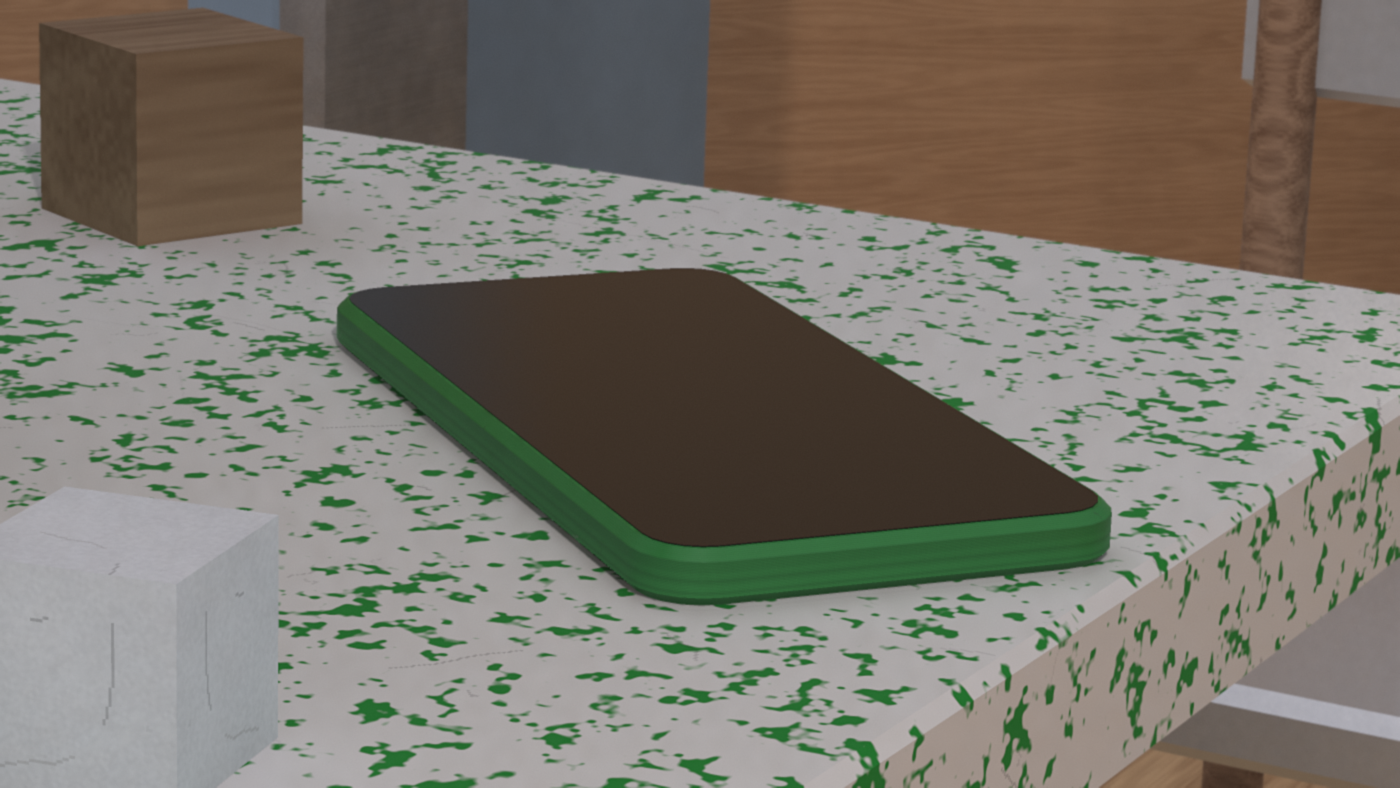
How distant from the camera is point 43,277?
2.188 feet

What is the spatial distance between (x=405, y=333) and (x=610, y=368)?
3.7 cm

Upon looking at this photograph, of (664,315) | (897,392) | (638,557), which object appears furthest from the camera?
(664,315)

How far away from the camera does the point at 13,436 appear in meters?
0.57

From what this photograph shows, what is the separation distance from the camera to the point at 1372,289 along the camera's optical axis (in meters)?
3.31

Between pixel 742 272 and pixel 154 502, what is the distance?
0.25m

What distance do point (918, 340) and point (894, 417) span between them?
3.08 inches

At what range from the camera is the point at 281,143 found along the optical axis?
2.315 feet

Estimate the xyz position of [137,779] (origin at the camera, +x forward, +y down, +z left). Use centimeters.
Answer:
(42.9, 4.4, 6.4)

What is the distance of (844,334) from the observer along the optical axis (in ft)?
2.12

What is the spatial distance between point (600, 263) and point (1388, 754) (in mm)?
648

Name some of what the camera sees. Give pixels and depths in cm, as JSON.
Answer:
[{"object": "cube", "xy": [171, 124], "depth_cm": 69.0}]

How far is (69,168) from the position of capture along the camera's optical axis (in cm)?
70.7

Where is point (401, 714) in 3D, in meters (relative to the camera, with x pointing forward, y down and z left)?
(0.464, 0.039, 0.036)

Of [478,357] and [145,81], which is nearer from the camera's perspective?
[478,357]

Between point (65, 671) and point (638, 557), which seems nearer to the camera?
point (65, 671)

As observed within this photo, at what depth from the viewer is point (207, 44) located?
69.3 cm

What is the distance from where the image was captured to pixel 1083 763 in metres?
0.52
